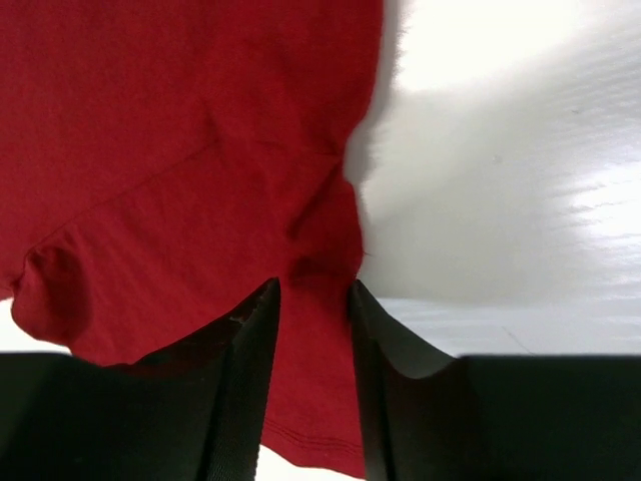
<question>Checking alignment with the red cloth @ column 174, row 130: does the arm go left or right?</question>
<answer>The red cloth lies to the gripper's left.</answer>
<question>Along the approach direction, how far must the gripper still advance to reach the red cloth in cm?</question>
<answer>In the gripper's forward direction, the gap from the tips to the red cloth measures 3.7 cm.</answer>
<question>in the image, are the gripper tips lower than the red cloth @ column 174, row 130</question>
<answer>Yes.</answer>
